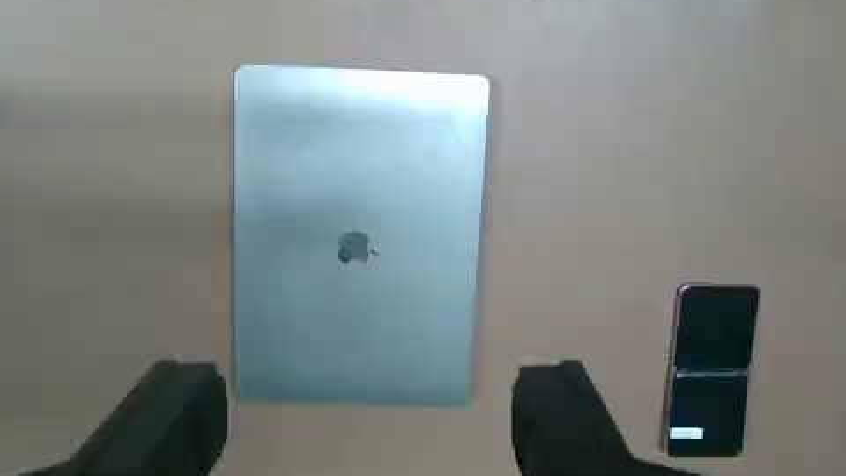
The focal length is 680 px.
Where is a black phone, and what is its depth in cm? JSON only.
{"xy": [716, 365], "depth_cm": 62.5}
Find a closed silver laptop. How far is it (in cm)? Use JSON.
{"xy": [360, 235], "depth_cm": 59.7}
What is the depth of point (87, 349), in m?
0.609
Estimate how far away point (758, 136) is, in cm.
59.3
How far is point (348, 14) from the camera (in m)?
0.566
